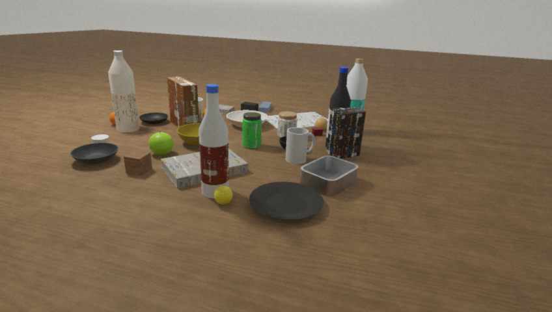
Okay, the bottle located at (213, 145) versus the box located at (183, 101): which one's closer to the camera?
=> the bottle
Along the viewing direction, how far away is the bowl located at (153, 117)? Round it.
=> roughly 5 feet
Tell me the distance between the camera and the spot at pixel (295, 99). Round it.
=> roughly 7 feet
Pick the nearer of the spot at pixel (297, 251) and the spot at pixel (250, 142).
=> the spot at pixel (297, 251)
